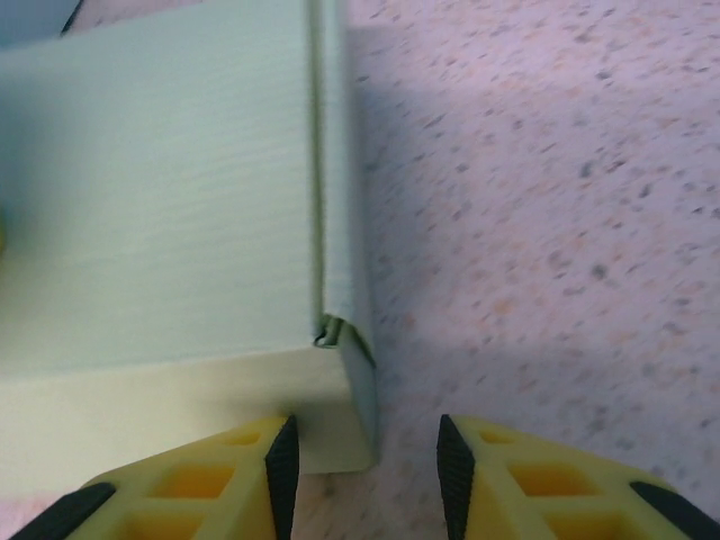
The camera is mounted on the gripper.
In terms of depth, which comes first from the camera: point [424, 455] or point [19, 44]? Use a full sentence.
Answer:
Measured from the camera, the closer of point [424, 455] and point [19, 44] is point [424, 455].
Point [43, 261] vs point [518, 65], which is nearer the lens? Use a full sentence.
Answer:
The nearer to the camera, of point [43, 261] and point [518, 65], is point [43, 261].
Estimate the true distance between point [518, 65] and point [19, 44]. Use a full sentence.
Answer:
The straight-line distance between point [518, 65] and point [19, 44] is 0.199 metres.
